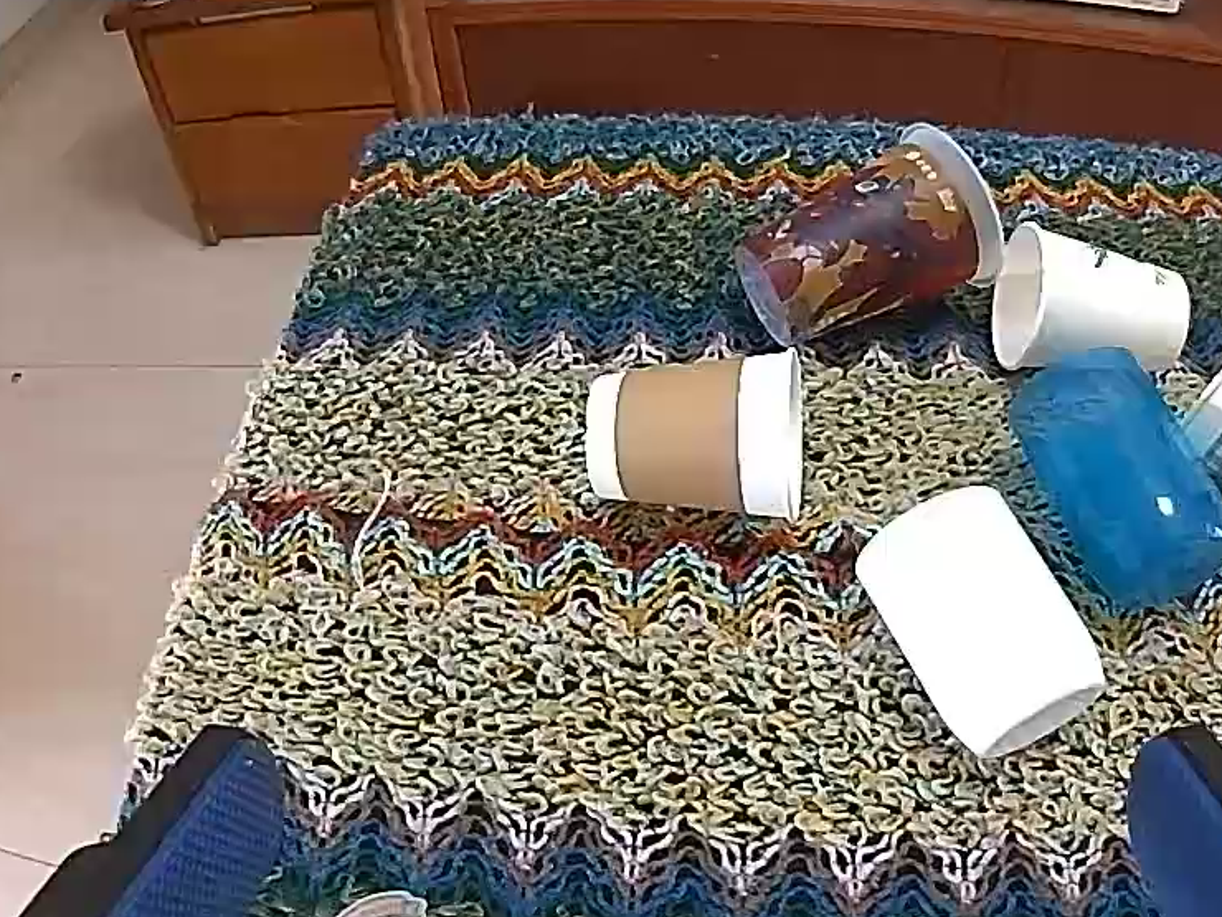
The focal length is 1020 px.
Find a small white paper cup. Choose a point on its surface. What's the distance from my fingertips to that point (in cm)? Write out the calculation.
Where the fingertips would meet: at (693, 710), depth ~ 13.1 cm
Small white paper cup: at (953, 575), depth ~ 36.0 cm
Forward = object depth - fingertip depth = 36.0 - 13.1 = 22.9 cm
Right of the fingertips ~ 9.4 cm
Down from the fingertips ~ 1.3 cm
Straight-line distance = sqrt(forward**2 + right**2 + down**2) = sqrt(22.9**2 + 9.4**2 + 1.3**2) = 24.8 cm
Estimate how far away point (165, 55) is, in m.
1.297
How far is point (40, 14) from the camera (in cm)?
214.1
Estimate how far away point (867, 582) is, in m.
0.383
